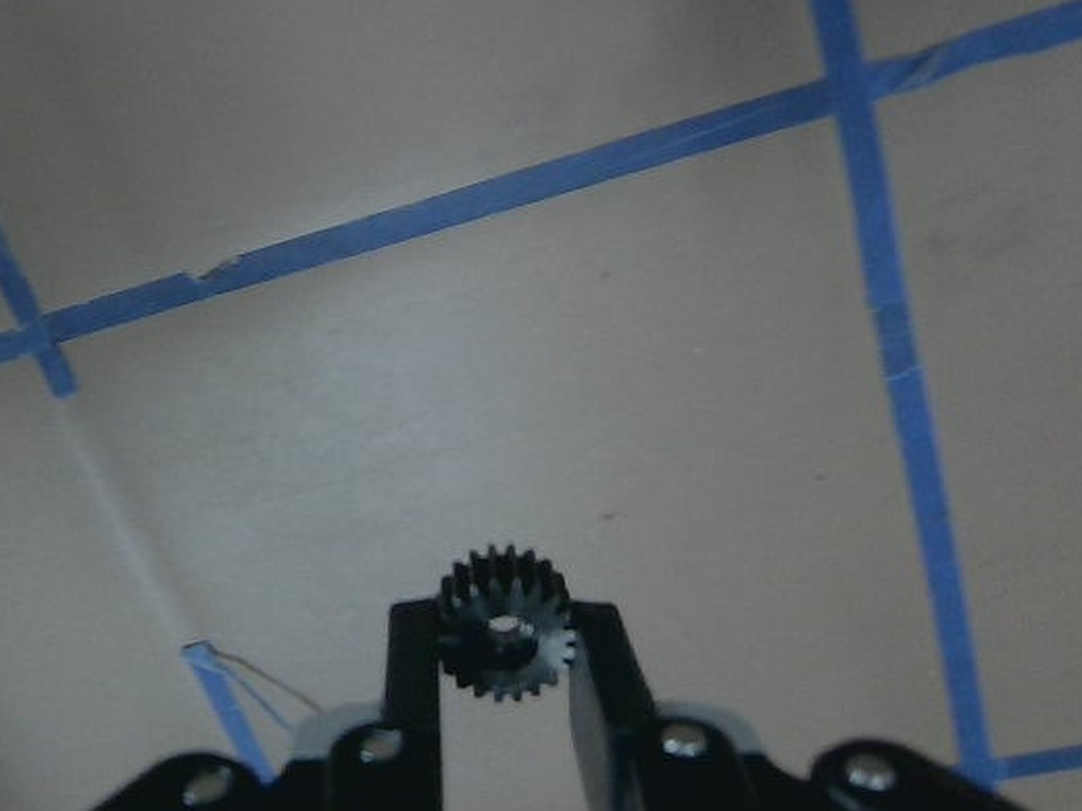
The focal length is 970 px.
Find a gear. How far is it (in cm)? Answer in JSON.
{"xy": [507, 639], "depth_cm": 14.7}
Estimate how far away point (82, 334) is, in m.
0.30
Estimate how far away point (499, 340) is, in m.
0.29
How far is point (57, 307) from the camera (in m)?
0.30
